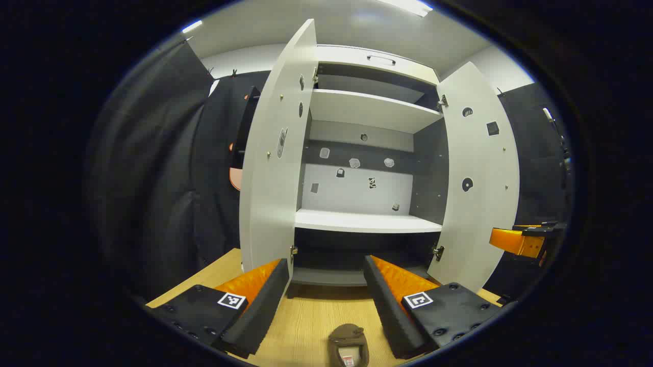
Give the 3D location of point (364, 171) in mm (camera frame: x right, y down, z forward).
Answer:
(180, -80, 720)

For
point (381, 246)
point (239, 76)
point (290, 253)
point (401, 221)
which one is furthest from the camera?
point (239, 76)

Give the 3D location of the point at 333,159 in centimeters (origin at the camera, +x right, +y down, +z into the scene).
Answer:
(4.0, -13.6, 71.9)

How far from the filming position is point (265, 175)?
198 mm

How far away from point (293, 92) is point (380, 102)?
0.354 meters

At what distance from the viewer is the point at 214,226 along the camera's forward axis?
0.793 m

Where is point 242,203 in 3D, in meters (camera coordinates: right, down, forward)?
(-0.090, 0.021, 0.162)

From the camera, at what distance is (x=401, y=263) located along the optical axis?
19.15 inches

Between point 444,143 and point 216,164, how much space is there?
115.3cm

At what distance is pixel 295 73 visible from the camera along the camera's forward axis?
226 millimetres

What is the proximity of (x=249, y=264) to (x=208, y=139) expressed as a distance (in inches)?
39.83

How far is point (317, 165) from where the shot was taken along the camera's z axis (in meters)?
0.718

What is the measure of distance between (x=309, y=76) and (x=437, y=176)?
559 millimetres

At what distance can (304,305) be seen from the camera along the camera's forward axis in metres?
0.379

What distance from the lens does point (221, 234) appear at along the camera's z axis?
2.692 feet

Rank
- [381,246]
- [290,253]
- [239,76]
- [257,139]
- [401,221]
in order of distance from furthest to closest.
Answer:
1. [239,76]
2. [381,246]
3. [401,221]
4. [290,253]
5. [257,139]

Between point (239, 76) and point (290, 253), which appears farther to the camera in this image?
point (239, 76)

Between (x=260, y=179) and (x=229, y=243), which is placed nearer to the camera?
(x=260, y=179)

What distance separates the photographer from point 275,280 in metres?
0.105

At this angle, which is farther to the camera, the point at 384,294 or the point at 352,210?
the point at 352,210

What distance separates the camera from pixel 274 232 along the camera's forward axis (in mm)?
247

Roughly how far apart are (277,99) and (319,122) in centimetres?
57.4

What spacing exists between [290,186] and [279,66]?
0.259m
